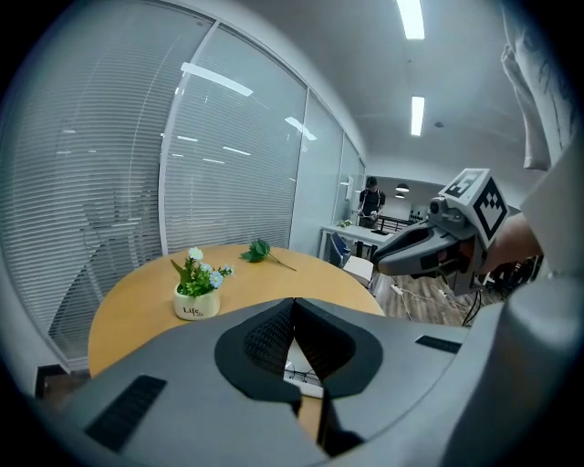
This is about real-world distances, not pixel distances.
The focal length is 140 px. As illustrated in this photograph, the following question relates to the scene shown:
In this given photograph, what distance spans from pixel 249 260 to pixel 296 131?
4.294 ft

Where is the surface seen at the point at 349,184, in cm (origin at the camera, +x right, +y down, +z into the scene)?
(122.7, -105.8, 273.8)

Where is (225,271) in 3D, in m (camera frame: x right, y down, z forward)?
(-0.166, 0.093, 0.316)

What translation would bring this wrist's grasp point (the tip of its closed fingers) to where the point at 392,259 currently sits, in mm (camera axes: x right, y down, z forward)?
(120, -21, 43)

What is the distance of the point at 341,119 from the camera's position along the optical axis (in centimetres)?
187.7

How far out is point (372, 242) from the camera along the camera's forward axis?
5.250 feet

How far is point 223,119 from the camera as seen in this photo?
0.690m

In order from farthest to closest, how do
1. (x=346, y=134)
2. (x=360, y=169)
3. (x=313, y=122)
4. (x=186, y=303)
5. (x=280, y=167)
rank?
(x=360, y=169)
(x=346, y=134)
(x=313, y=122)
(x=280, y=167)
(x=186, y=303)

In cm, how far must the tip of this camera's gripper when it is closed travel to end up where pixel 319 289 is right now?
46.8

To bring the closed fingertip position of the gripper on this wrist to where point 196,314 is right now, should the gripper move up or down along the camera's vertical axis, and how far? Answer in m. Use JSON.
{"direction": "down", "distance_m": 0.156}

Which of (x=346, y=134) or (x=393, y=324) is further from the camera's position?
(x=346, y=134)

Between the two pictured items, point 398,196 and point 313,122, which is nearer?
point 313,122

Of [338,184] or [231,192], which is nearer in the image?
[231,192]

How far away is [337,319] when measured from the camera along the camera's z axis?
7.2cm

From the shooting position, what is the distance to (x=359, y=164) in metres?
3.030

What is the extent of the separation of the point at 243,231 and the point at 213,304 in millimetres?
784

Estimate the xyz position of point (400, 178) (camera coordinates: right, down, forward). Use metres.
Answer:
(3.115, -1.618, 3.246)

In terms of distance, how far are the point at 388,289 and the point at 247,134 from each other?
259.7cm

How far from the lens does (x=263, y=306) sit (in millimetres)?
92

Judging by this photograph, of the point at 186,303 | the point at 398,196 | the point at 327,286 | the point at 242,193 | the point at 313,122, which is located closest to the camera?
the point at 186,303

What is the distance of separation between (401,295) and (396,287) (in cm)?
20.2

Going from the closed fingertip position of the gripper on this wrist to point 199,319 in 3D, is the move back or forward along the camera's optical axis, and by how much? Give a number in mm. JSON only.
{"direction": "forward", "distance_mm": 181}

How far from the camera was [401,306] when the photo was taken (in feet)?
4.580

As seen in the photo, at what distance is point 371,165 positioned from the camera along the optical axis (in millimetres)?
3571

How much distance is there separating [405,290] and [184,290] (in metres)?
2.685

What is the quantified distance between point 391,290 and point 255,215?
2211 millimetres

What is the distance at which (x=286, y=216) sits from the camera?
141.5cm
